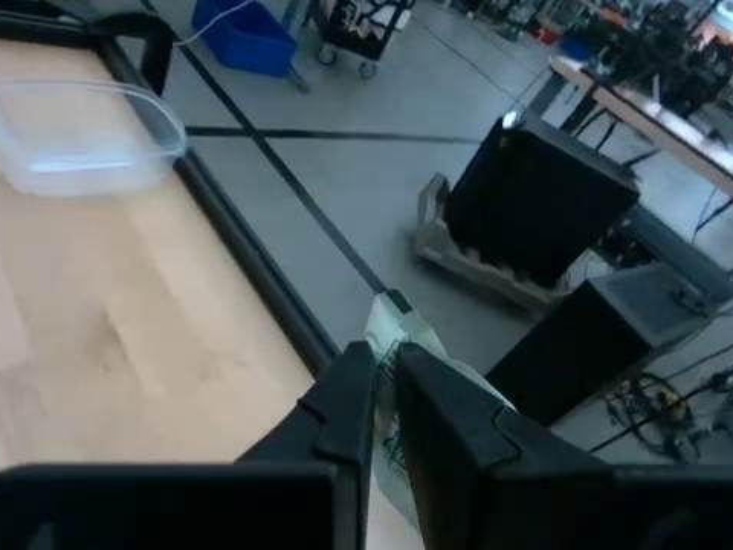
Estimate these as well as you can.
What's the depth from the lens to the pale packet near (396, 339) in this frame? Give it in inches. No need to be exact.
4 inches, roughly.

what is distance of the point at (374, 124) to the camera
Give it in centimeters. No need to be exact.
The camera is 295 centimeters from the point at (374, 124).

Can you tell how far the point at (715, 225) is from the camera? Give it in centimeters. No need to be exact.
Its depth is about 240 centimeters.

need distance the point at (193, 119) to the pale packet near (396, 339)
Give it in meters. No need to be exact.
Close to 2.24 meters.

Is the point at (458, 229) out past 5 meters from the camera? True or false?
False.

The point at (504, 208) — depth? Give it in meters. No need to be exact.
Around 2.02 meters.

